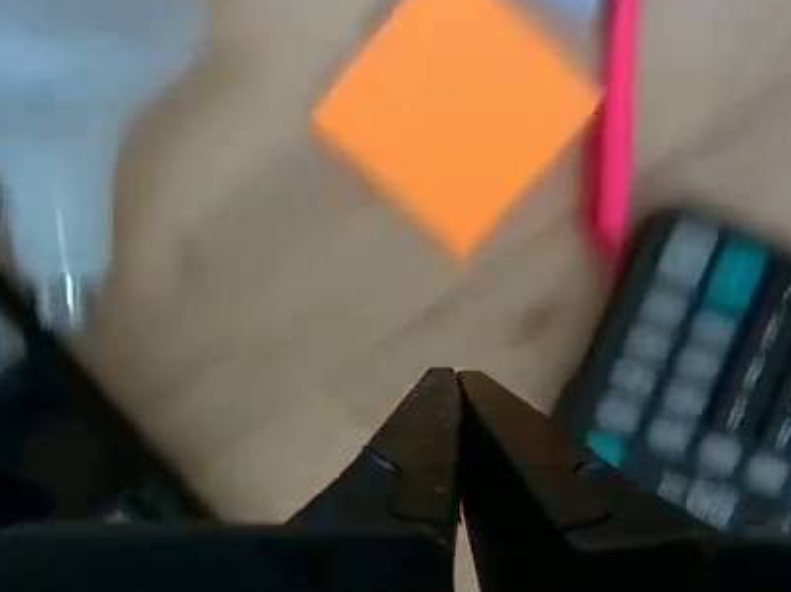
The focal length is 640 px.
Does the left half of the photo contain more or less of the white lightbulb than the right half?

more

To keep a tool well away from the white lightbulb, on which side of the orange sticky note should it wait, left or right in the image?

right

